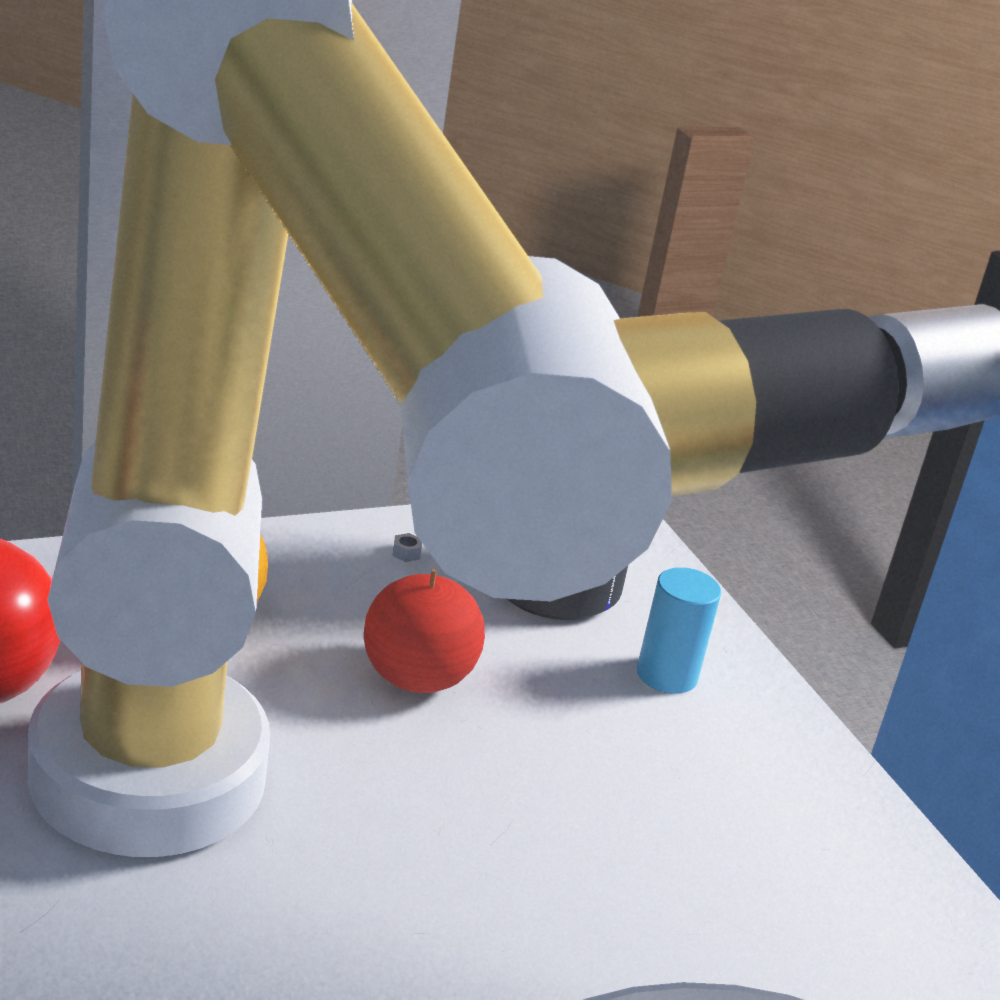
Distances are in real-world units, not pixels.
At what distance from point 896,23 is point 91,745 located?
2.64 meters

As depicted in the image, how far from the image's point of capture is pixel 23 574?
0.76 metres

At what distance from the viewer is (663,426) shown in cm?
52.6

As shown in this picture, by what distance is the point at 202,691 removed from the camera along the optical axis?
0.70 metres

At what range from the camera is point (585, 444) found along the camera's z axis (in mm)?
491

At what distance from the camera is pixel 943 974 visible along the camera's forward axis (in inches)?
28.64

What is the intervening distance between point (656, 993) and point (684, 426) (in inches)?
9.31

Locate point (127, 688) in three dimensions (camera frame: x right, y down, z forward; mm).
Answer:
(-156, 79, 691)

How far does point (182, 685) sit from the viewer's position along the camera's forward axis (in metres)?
0.69

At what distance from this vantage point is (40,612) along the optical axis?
0.76 meters

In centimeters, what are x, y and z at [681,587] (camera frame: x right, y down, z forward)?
(9.4, 4.5, 85.6)

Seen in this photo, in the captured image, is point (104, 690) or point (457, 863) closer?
point (104, 690)

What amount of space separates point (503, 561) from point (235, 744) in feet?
0.88

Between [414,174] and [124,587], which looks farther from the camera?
[124,587]

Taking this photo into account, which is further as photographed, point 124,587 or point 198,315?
point 124,587

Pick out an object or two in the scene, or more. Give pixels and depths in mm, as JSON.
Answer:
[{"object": "nut", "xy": [407, 547], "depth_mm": 943}]

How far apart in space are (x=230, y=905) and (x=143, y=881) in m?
0.04

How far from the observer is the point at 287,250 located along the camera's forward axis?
6.929ft
